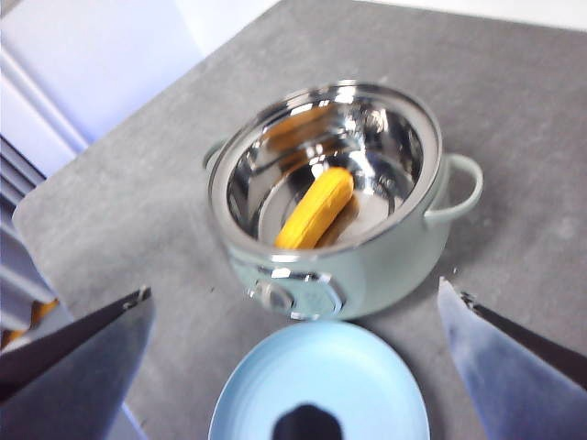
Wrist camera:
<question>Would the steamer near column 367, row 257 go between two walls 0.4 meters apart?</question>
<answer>Yes</answer>
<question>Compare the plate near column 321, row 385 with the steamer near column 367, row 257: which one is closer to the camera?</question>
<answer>steamer</answer>
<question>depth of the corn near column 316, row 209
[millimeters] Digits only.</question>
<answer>442</answer>
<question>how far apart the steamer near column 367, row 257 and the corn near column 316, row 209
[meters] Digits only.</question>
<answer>0.111</answer>
